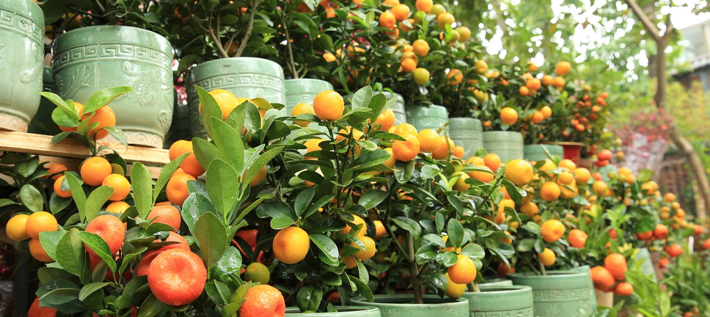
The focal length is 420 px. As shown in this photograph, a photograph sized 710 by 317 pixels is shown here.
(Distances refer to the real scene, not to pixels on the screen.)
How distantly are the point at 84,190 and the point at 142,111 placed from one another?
5.3 inches

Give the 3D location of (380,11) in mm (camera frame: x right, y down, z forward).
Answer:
(57, -329, 951)

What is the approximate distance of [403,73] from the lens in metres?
1.00

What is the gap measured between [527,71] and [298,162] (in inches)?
44.6

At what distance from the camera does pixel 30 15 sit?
1.78 feet

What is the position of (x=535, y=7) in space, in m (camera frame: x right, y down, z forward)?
(1.45, -1.21, 3.42)

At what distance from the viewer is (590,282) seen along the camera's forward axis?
0.99 metres

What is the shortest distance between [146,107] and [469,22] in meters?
1.49

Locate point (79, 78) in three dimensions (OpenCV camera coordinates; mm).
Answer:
(-392, -114, 604)

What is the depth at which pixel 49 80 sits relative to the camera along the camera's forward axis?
2.43 ft

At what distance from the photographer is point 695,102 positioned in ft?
23.1

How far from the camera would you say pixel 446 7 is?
1.78m

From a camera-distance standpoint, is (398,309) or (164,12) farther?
(164,12)

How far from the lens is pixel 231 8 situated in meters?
0.75

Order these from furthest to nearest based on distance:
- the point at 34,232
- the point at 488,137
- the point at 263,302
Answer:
the point at 488,137, the point at 34,232, the point at 263,302

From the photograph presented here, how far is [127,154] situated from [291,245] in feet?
1.04

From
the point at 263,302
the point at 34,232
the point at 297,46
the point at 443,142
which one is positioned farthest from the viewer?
the point at 297,46

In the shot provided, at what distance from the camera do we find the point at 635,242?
4.79ft

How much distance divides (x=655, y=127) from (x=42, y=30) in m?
3.86

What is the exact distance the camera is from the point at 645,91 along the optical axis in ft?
22.5

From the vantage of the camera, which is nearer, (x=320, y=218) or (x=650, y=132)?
(x=320, y=218)

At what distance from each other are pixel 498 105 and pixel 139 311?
1149mm
